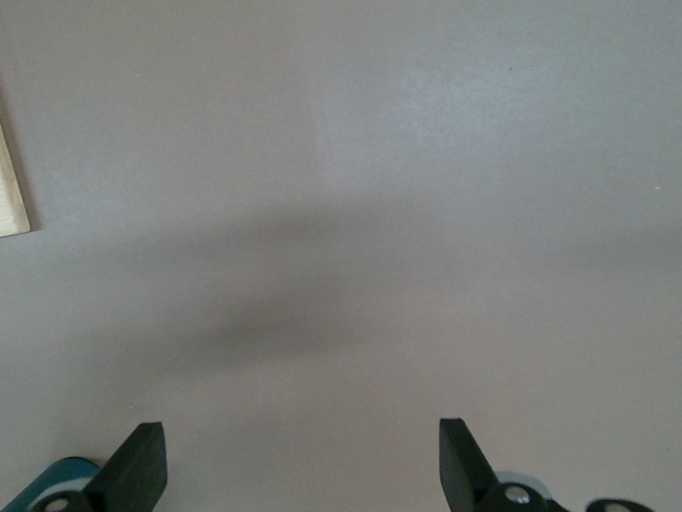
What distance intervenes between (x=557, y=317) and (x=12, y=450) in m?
0.552

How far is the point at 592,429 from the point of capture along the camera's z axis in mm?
426

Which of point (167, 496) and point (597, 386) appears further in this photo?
point (167, 496)

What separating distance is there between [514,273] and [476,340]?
0.224ft

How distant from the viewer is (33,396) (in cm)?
45.6

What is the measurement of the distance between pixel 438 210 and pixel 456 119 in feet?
0.249

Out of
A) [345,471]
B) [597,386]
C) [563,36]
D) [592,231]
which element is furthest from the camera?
[345,471]

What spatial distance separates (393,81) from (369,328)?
0.699 ft

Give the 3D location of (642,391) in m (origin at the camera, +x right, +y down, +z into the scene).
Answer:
(0.270, 0.121, 0.416)

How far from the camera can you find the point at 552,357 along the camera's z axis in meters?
0.416

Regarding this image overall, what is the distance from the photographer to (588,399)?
421 mm

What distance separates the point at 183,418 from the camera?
1.476ft

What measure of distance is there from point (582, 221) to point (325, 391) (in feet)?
0.889

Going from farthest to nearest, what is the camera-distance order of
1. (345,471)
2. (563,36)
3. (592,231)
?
(345,471) > (592,231) > (563,36)

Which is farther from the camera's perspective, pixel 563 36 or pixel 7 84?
pixel 7 84

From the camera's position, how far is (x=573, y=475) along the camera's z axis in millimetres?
436

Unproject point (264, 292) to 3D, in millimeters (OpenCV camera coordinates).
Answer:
(-70, 33, 421)

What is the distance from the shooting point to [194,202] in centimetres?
40.9

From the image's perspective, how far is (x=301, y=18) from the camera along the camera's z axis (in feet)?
1.232

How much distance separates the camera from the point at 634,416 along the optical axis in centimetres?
42.1

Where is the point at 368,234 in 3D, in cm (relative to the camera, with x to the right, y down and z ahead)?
(2.4, -1.8, 40.5)

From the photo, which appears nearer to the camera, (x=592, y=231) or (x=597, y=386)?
(x=592, y=231)

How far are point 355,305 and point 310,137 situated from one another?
152mm
